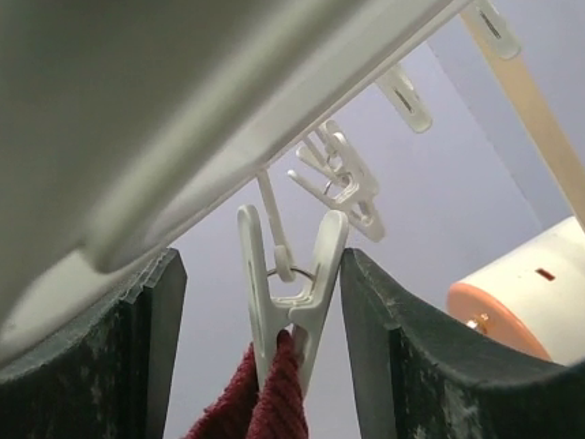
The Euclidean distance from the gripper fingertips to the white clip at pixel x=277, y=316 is 0.023 metres.
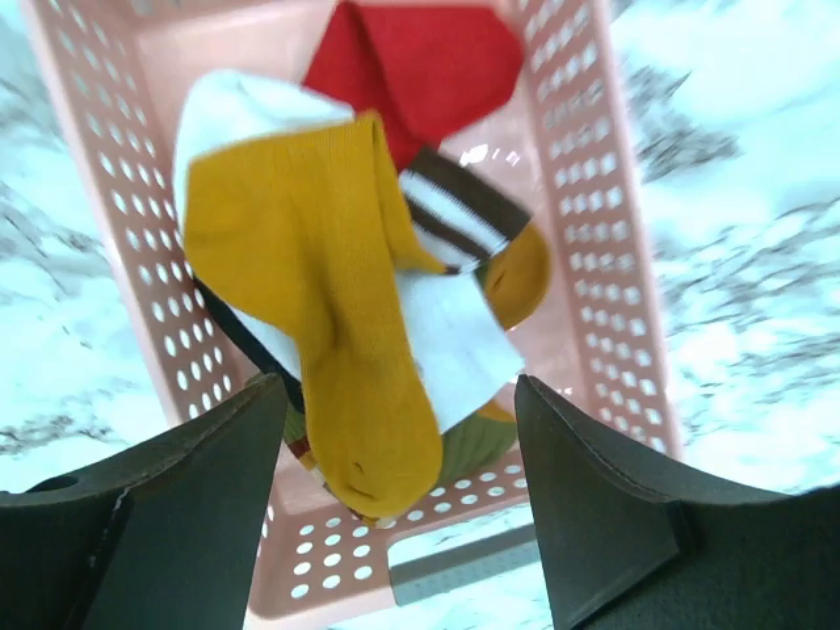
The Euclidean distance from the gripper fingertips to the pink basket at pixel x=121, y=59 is 0.206 metres.
